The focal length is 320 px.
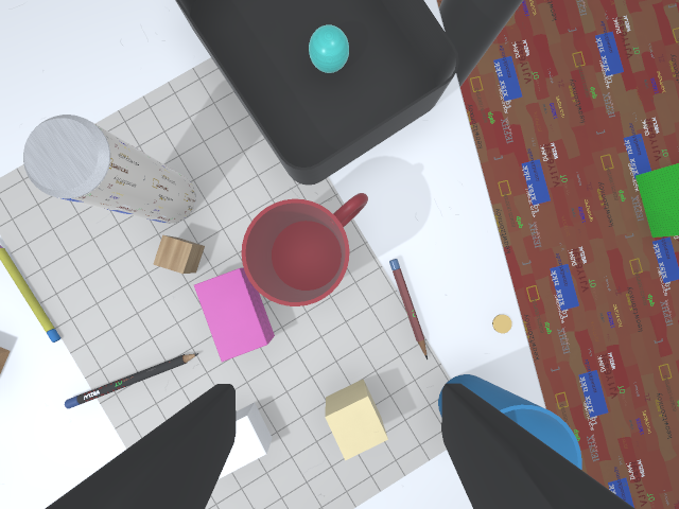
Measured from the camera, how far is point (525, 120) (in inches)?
46.19

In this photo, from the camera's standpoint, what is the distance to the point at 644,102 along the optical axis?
1.19 meters

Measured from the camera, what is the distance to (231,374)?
325 millimetres

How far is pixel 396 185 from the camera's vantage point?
0.34 meters

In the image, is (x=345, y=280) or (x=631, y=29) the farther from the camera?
(x=631, y=29)

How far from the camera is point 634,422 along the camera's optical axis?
3.781 feet

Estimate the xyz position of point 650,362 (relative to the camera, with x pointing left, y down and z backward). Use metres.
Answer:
(-1.140, 0.394, -1.160)

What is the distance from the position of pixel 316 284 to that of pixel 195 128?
20.6 centimetres

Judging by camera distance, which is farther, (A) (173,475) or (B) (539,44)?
(B) (539,44)

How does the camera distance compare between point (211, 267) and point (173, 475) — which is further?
point (211, 267)

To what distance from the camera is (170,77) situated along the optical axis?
0.33 meters

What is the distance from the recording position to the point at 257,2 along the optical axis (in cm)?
33.3

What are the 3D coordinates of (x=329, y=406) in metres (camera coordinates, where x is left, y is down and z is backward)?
(0.010, 0.144, -0.300)

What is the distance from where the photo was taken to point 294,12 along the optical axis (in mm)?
333

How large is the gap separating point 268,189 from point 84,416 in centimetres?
29.7

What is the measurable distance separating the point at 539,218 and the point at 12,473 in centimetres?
140.4

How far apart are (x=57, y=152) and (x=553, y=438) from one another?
405 millimetres

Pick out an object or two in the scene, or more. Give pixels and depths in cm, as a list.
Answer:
- block (234, 314): 29.0 cm
- box (247, 439): 29.5 cm
- cube (178, 255): 29.8 cm
- pencil (408, 304): 32.2 cm
- can (104, 171): 19.8 cm
- mug (298, 249): 32.6 cm
